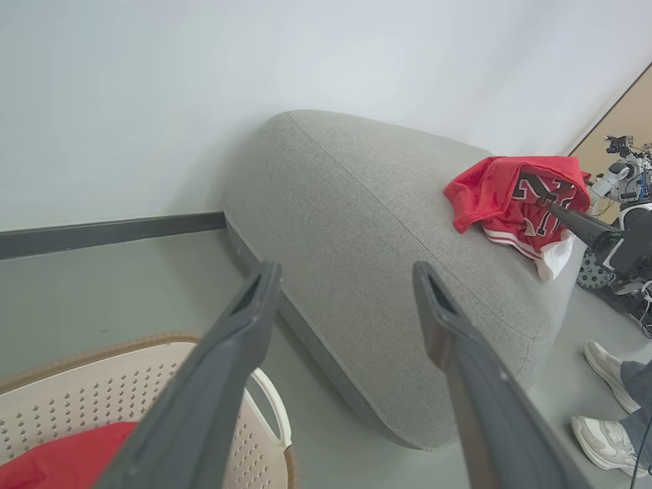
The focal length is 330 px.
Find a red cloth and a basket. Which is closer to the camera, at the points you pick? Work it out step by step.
Red cloth: pixel (496, 191), depth: about 43.1 cm
Basket: pixel (92, 391), depth: about 32.0 cm
Compare the depths: 32.0 < 43.1
Answer: basket
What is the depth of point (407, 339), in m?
0.411
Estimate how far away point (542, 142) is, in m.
2.000
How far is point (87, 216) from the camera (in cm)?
50.6
